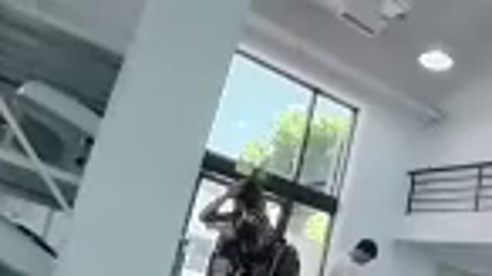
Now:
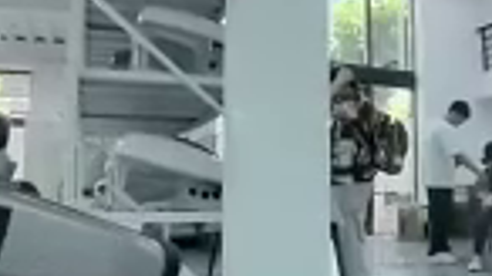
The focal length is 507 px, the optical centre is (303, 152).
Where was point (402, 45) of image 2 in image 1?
[333, 169]
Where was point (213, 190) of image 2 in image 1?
out of view
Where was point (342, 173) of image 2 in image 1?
out of view
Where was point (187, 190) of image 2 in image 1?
out of view
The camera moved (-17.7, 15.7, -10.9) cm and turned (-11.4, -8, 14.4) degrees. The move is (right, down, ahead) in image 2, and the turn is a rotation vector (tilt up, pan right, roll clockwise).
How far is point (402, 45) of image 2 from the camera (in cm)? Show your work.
In image 1: (333, 169)
Lens distortion: small
Corrected for the turn = (333, 169) rotated by (11.4, 8, -14.4) degrees = (396, 50)
Disparity in x = 396 − 402 = -6 px, too small to triangulate
Estimated depth ≈ 789.9 cm
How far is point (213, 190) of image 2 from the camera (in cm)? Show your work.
In image 1: out of view, so can't triangulate
Estimated depth ≈ 161.3 cm
